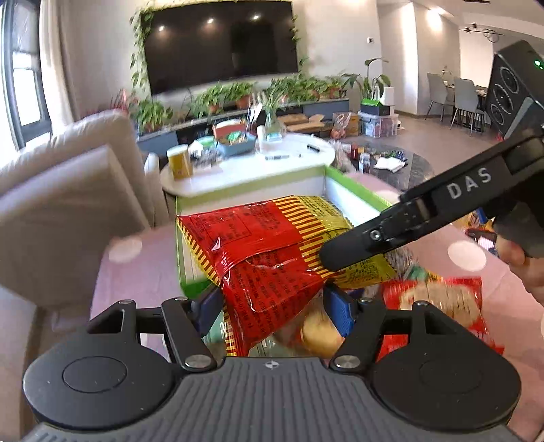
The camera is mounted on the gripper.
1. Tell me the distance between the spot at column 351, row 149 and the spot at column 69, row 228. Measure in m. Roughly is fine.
1.11m.
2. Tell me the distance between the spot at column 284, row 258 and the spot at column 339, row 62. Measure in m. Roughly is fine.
3.27m.
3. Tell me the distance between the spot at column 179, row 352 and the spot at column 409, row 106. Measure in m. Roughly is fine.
4.66m.
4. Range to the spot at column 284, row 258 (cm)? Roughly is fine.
12cm.
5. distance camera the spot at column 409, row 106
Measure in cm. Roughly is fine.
350cm.
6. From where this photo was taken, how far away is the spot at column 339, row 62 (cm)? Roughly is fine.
255cm.
